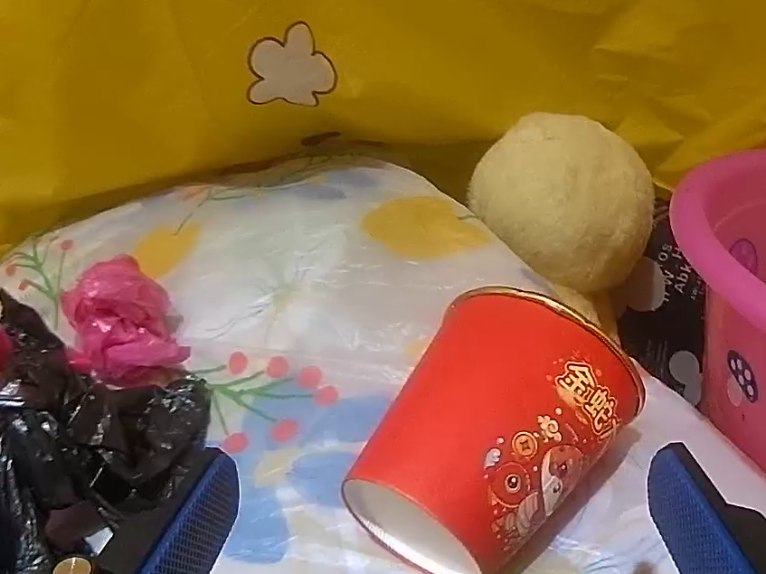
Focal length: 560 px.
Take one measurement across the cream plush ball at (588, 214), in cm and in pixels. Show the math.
Actual size ≈ 13.4 cm
Edge pixels: (504, 135), (637, 260)
Size in pixels = √((637 − 504)² + (260 − 135)²) = 183 px
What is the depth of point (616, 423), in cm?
17.1
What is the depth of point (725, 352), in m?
0.195
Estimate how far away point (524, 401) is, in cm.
15.8
